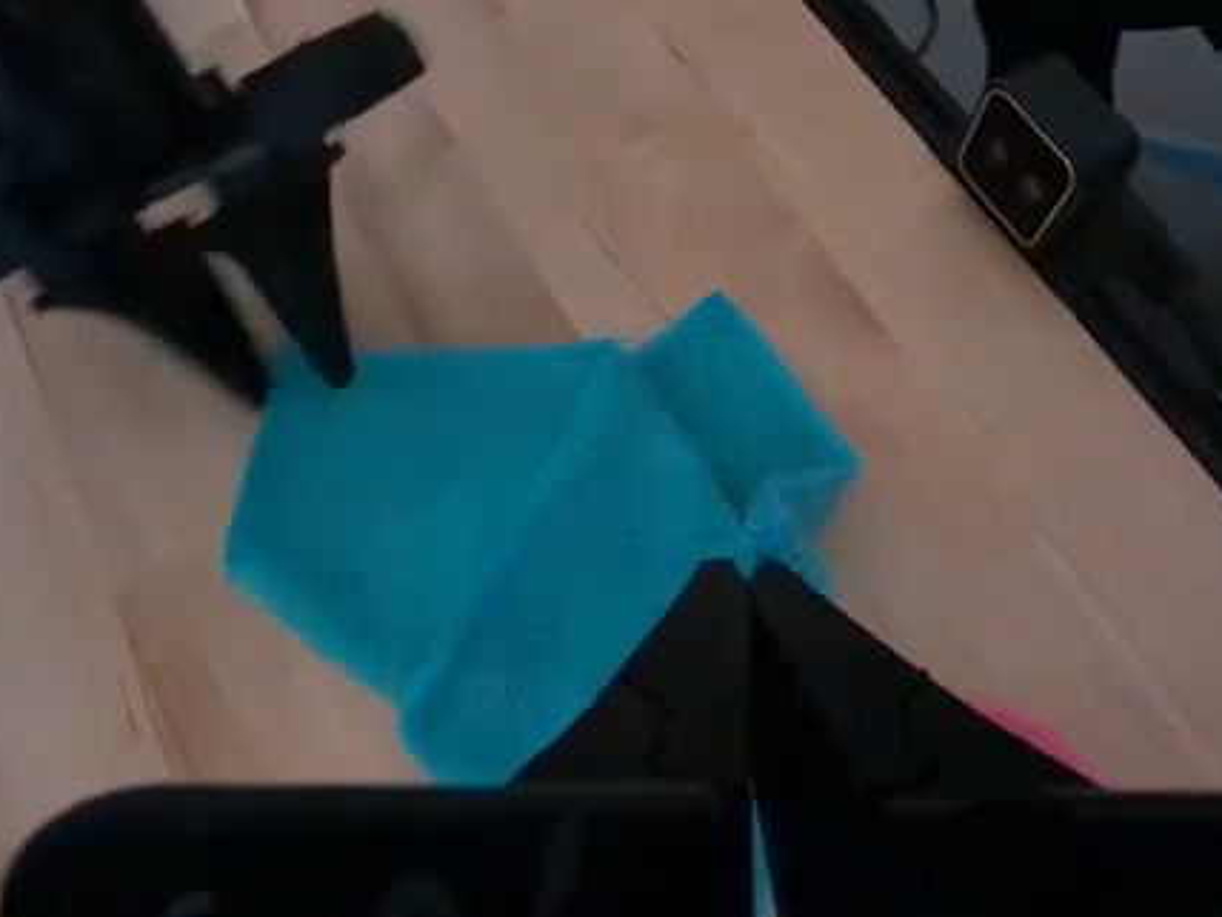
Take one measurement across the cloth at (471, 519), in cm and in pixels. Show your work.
Physical span ≈ 18.4 cm
Endpoints: (295, 629), (762, 341)
Apparent span = √((762 - 295)² + (629 - 341)²) = 549 px
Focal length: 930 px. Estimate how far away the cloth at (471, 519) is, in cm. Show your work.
Distance = focal length × physical span / apparent span = 930 × 18.4 / 549 = 31.2 cm
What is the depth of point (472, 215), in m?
0.363
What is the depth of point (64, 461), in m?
0.341
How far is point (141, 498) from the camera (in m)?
0.333
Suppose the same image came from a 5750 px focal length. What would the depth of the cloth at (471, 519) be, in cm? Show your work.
Distance = focal length × physical span / apparent span = 5750 × 18.4 / 549 = 192.7 cm
